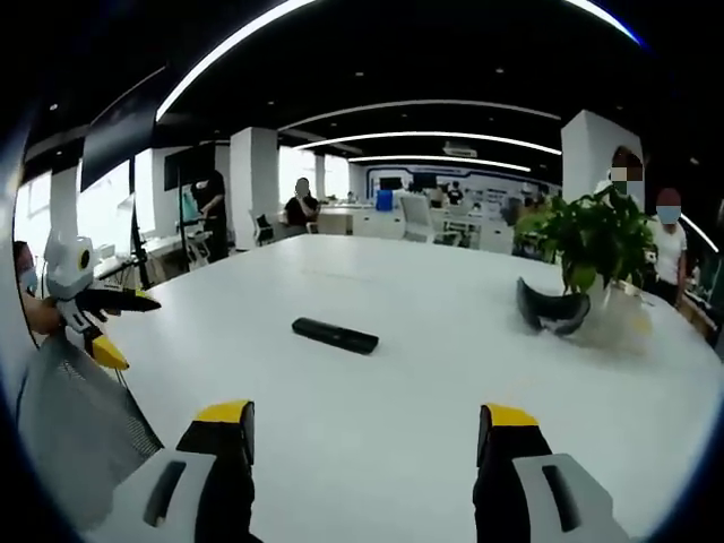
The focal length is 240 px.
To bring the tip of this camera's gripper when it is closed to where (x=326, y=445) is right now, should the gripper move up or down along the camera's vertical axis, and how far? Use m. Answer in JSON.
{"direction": "down", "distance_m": 0.101}

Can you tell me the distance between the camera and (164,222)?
2.492m

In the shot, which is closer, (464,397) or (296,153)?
(464,397)

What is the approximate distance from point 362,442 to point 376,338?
177 millimetres

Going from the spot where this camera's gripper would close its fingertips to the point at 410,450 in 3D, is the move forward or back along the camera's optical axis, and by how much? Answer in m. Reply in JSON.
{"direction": "forward", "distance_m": 0.066}

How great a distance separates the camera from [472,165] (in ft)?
14.624

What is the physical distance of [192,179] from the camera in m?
1.385

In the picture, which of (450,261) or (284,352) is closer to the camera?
(284,352)

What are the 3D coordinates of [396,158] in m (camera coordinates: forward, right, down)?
(4.917, 0.785, -3.035)

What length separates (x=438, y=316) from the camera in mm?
451

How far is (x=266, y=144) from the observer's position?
3.127 m

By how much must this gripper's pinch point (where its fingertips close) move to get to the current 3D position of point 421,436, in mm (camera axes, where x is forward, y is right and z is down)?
(82, 50, 97)

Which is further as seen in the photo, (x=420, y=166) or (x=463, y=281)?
(x=420, y=166)

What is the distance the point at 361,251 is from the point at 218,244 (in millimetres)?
1928

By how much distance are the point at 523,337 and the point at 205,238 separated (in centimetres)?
244.1

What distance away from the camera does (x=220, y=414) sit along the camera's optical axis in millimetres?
79

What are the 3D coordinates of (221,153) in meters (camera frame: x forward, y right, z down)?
(3.193, -2.523, -2.432)

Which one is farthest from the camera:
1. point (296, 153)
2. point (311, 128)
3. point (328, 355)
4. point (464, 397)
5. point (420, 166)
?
point (420, 166)

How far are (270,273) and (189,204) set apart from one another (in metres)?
1.502

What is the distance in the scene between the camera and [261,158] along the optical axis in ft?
10.319

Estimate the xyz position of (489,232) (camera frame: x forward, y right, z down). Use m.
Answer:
(2.293, 1.380, -0.623)

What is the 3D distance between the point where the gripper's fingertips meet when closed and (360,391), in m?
0.164

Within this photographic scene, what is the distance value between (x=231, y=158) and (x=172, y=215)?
4.395 ft

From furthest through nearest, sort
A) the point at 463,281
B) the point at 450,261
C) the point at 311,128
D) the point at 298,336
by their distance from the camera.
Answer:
the point at 311,128
the point at 450,261
the point at 463,281
the point at 298,336

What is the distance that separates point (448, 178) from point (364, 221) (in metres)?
3.198

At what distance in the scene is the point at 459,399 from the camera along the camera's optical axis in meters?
0.252

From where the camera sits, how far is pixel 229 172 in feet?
11.200
